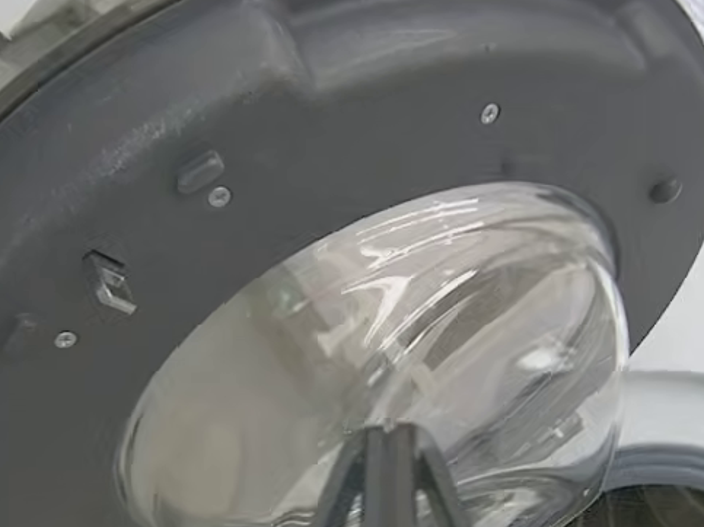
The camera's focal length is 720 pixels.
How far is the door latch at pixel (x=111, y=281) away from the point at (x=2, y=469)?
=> ~8.6 centimeters
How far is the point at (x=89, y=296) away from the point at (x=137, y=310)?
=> ~1.5 centimeters
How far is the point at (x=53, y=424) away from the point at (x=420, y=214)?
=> ~14.5 centimeters
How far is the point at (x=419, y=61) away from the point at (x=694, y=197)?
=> ~19.0 centimeters
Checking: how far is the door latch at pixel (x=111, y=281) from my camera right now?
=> ~22.3 centimeters
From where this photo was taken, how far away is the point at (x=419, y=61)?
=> ~22.1 centimeters
